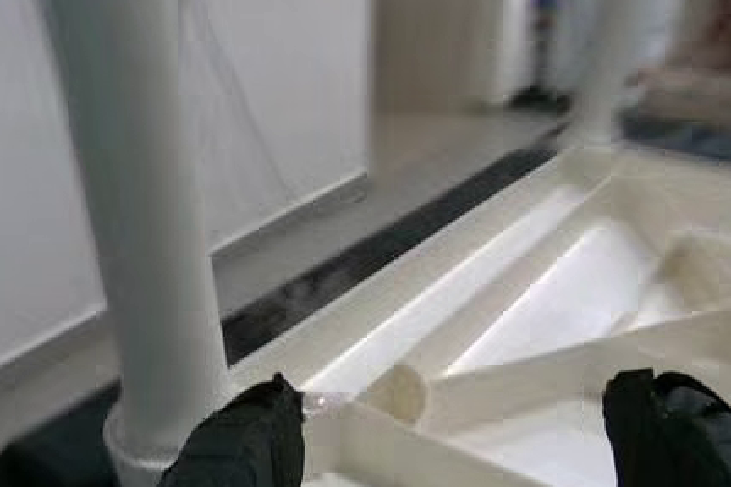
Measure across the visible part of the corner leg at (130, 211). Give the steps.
Physical size: about 3.4 cm
Endpoints: (90, 218), (201, 201)
Size in the image = sqrt((201 - 90)^2 + (218 - 201)^2) = 112 px
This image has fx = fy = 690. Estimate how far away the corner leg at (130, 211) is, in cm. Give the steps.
Distance from the camera = focal length * physical size / size in the image = 690 * 3.4 / 112 = 20.9 cm
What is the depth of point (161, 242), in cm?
20.9
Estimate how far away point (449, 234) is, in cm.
34.3
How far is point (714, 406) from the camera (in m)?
0.08
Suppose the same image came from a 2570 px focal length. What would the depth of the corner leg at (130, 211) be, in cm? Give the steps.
Distance from the camera = focal length * physical size / size in the image = 2570 * 3.4 / 112 = 78.0 cm
